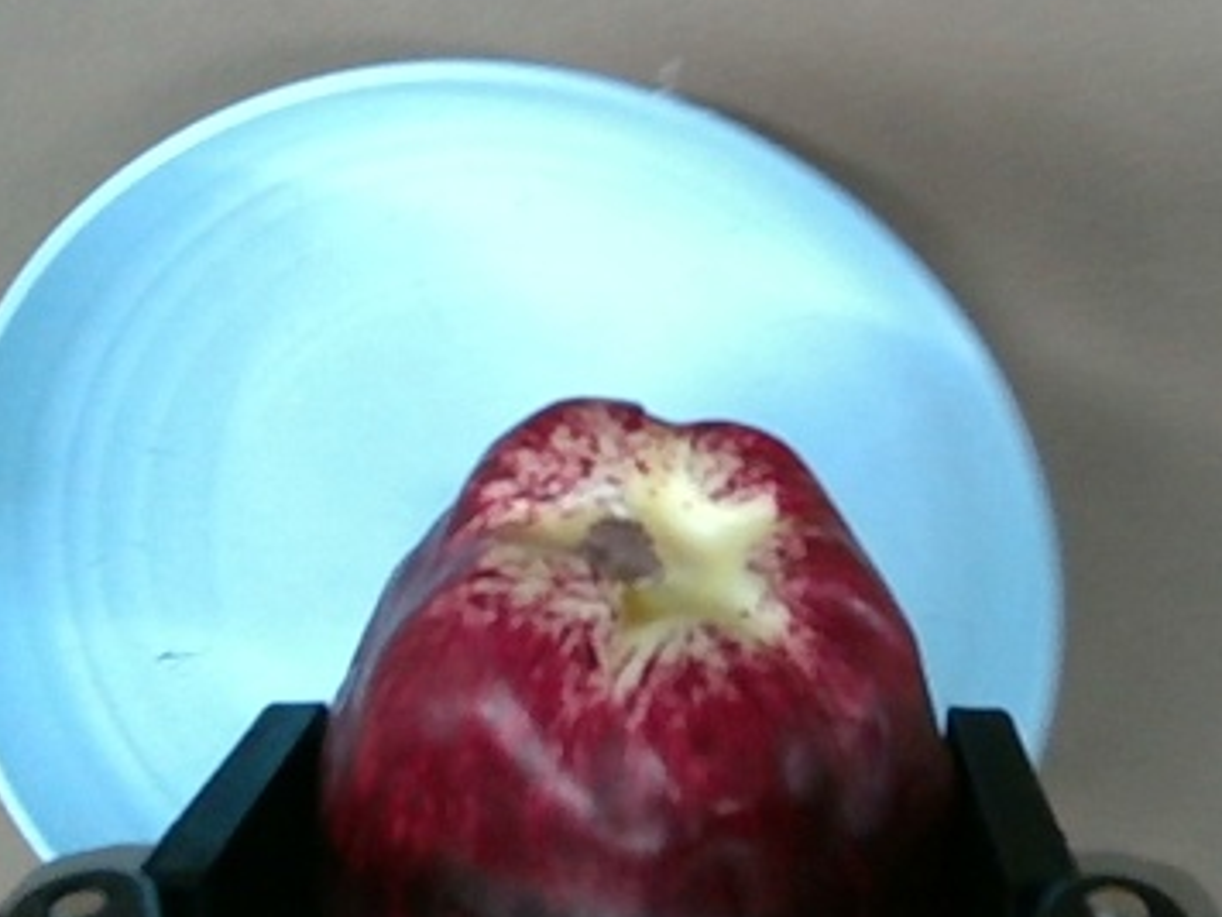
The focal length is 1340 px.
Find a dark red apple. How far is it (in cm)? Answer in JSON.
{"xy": [633, 801], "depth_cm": 10.1}
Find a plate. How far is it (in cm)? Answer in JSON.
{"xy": [238, 382], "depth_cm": 24.3}
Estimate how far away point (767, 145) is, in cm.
21.6
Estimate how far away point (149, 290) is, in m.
0.23
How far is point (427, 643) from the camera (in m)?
0.11
